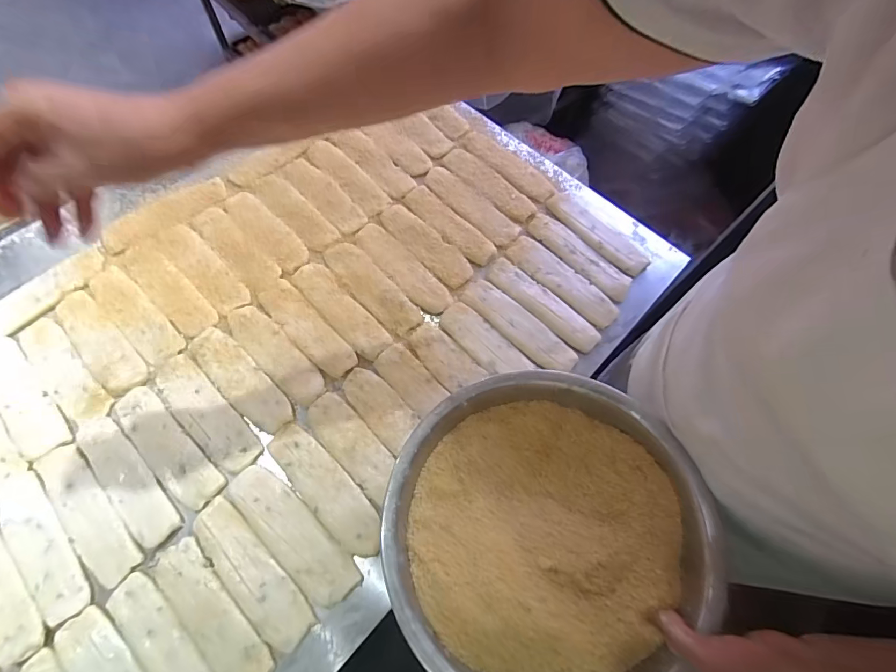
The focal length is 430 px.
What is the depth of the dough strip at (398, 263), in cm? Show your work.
Edge pixels: (361, 229), (444, 310)
True size ≈ 18.2 cm
Apparent size = √((444 - 361)² + (310 - 229)²) = 116 px
Depth = focal length × true size / apparent size = 430 × 18.2 / 116 = 67.5 cm
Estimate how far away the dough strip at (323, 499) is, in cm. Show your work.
Edge pixels: (281, 431), (377, 552)
True size ≈ 19.1 cm
Apparent size = √((377 - 281)² + (552 - 431)²) = 154 px
Depth = focal length × true size / apparent size = 430 × 19.1 / 154 = 53.3 cm
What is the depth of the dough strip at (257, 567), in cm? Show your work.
Edge pixels: (201, 510), (300, 639)
True size ≈ 18.6 cm
Apparent size = √((300 - 201)² + (639 - 510)²) = 163 px
Depth = focal length × true size / apparent size = 430 × 18.6 / 163 = 49.1 cm
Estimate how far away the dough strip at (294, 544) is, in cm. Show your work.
Edge pixels: (242, 472), (345, 596)
True size ≈ 19.0 cm
Apparent size = √((345 - 242)² + (596 - 472)²) = 161 px
Depth = focal length × true size / apparent size = 430 × 19.0 / 161 = 50.7 cm
